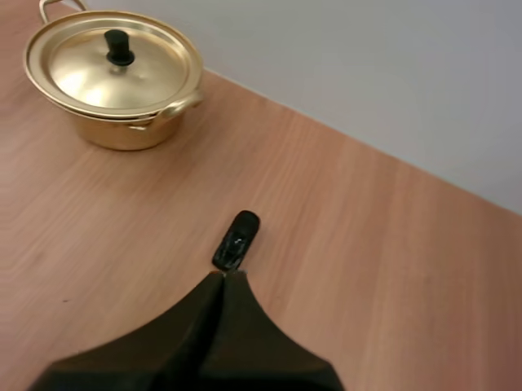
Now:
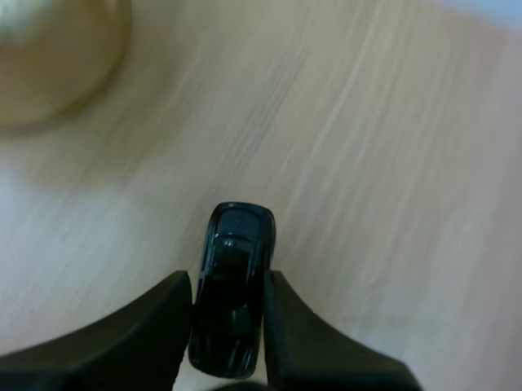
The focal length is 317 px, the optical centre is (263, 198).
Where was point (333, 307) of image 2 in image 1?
[278, 234]
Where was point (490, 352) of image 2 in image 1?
[344, 254]
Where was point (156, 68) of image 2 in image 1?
[195, 132]
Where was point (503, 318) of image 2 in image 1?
[350, 242]
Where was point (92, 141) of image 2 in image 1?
[165, 159]
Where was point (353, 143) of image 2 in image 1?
[285, 171]
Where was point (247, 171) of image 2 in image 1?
[239, 178]
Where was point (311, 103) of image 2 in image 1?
[267, 153]
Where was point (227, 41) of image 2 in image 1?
[228, 125]
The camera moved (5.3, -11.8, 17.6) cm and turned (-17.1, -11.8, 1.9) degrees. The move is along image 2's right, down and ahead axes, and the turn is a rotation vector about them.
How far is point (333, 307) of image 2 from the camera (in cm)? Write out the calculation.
In image 1: (278, 234)
Lens distortion: small
Without the rotation = (278, 234) rotated by (17.1, 11.8, -1.9) degrees = (346, 136)
Shift in y = 136 − 307 = -171 px
Pixels from centre = 136 − 198 = -62 px
Depth = (focal length × move down − pixels from centre × move ahead) ÷ shift = (317 × (-11.8) − (-62) × 17.6) ÷ (-171) = (-3740.6 − (-1091.2)) ÷ (-171) = -2649.4 ÷ (-171) = 15.5 cm
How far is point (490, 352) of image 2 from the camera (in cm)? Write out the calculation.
In image 1: (344, 254)
Lens distortion: small
Without the rotation = (344, 254) rotated by (17.1, 11.8, -1.9) degrees = (418, 155)
Shift in y = 155 − 352 = -197 px
Pixels from centre = 155 − 198 = -43 px
Depth = (focal length × move down − pixels from centre × move ahead) ÷ shift = (317 × (-11.8) − (-43) × 17.6) ÷ (-197) = (-3740.6 − (-756.8)) ÷ (-197) = -2983.8 ÷ (-197) = 15.1 cm
